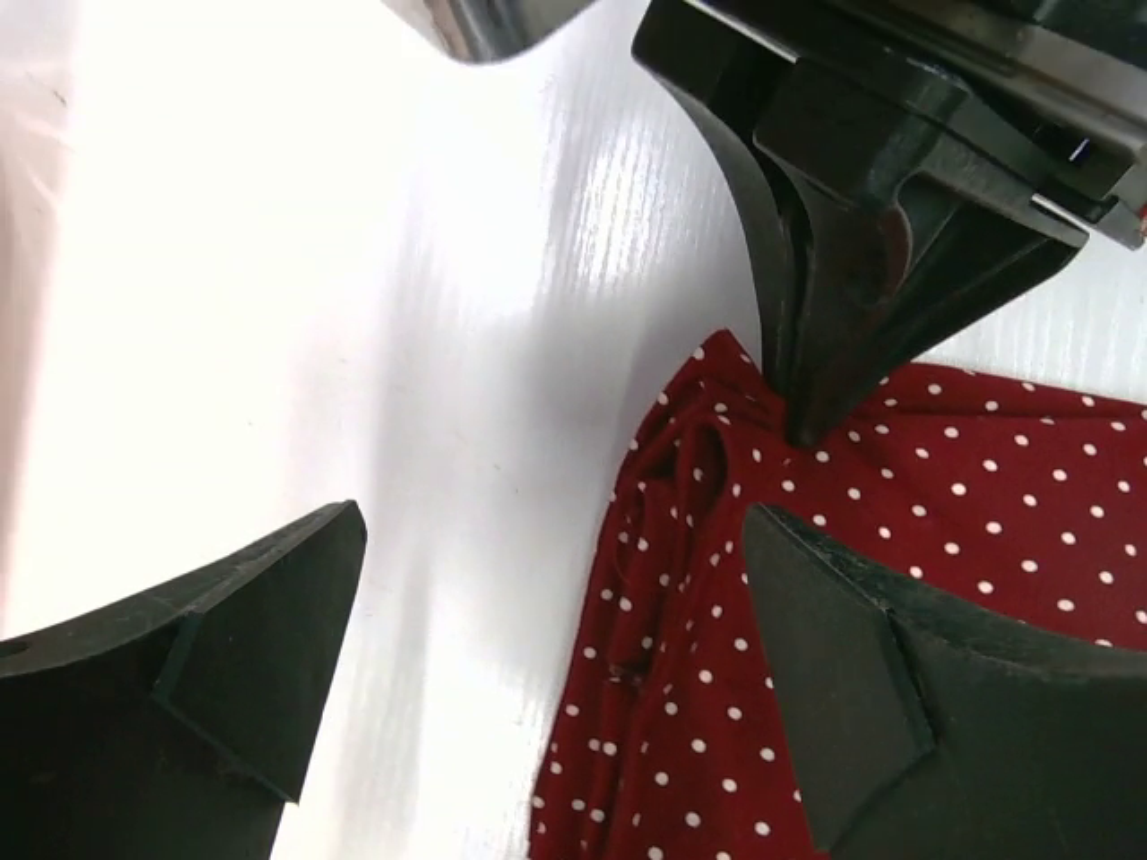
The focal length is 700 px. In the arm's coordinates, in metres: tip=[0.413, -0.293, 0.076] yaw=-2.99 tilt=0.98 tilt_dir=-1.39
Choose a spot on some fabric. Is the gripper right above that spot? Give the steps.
Fabric: at (868, 488)
Where the gripper would land: (570, 512)
Offset right in the picture: about 0.081 m
Offset up in the picture: about 0.006 m
Picture right, in the arm's axes = (cos(yaw), sin(yaw)) = (cos(-2.99), sin(-2.99)) = (-0.989, -0.151)
Picture up, in the arm's axes = (-sin(yaw), cos(yaw)) = (0.151, -0.989)
Move = offset right * picture right + offset up * picture up = 0.081 * (-0.989, -0.151) + 0.006 * (0.151, -0.989) = (-0.079, -0.018) m
New position = tip + move = (0.413, -0.293) + (-0.079, -0.018) = (0.334, -0.311) m
Length of the move = sqrt((-0.079)^2 + (-0.018)^2) = 0.081 m
Lined up (within 0.02 m)? 0.081 >= 0.02, so no
